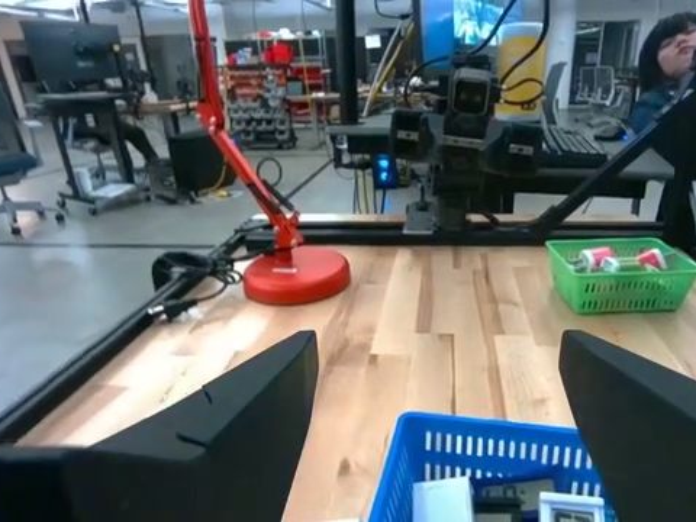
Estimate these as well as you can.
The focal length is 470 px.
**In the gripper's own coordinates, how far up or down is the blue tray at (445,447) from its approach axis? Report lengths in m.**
0.169 metres down

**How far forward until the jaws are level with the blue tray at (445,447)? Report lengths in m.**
around 0.160 metres

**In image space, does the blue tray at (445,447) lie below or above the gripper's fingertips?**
below

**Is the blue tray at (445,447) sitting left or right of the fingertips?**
right

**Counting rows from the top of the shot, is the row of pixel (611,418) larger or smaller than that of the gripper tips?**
larger

